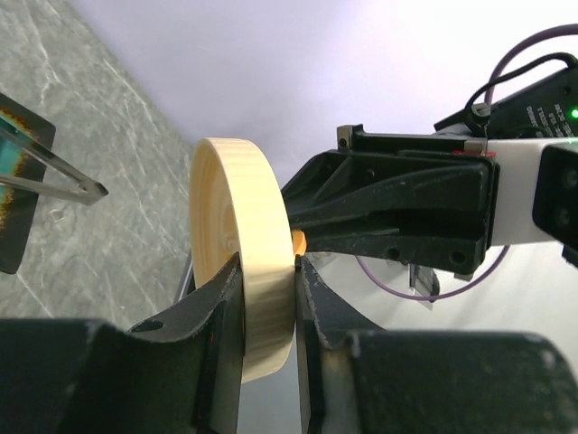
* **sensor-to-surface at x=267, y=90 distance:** 747 millimetres
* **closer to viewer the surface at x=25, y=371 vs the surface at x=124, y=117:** The surface at x=25, y=371
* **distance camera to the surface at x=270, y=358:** 136 millimetres
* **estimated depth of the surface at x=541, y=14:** 644 millimetres
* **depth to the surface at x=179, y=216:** 640 millimetres
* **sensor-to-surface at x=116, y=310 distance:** 443 millimetres
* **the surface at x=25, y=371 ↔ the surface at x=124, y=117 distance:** 664 millimetres
